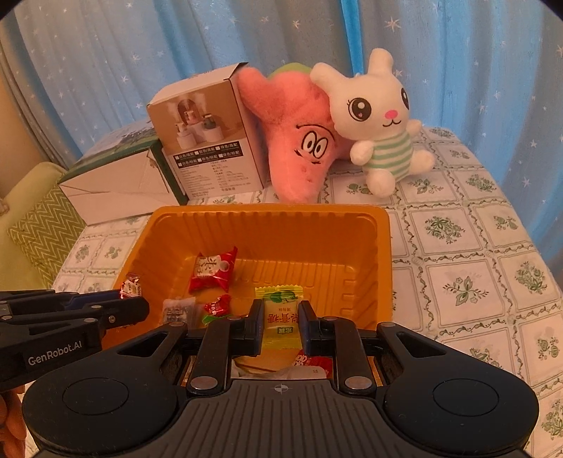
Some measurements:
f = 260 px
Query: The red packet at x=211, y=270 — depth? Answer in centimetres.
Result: approx. 27.2 cm
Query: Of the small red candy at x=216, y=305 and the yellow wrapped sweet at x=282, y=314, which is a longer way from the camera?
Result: the small red candy
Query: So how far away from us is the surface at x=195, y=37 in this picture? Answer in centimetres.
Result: approx. 48.8 cm
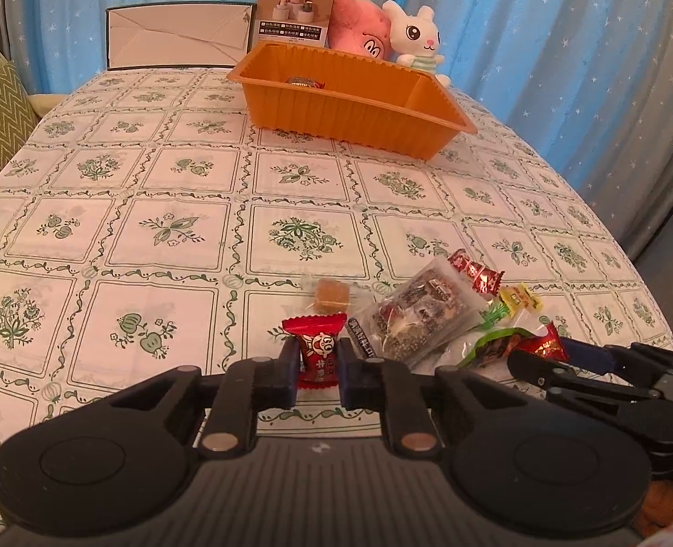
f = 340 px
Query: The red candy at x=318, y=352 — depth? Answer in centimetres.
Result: approx. 14.0 cm
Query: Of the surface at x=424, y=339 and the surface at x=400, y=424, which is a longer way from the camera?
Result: the surface at x=424, y=339
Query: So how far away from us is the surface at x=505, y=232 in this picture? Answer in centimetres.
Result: approx. 31.8 cm
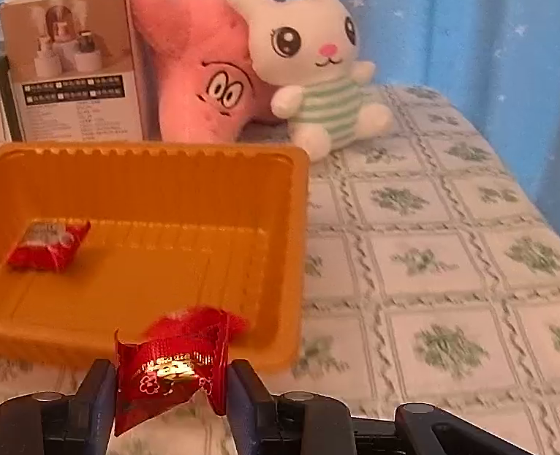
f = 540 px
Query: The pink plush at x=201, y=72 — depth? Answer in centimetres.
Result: approx. 53.4 cm
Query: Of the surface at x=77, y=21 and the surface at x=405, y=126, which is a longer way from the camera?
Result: the surface at x=405, y=126
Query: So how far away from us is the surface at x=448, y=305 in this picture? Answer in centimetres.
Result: approx. 38.7 cm
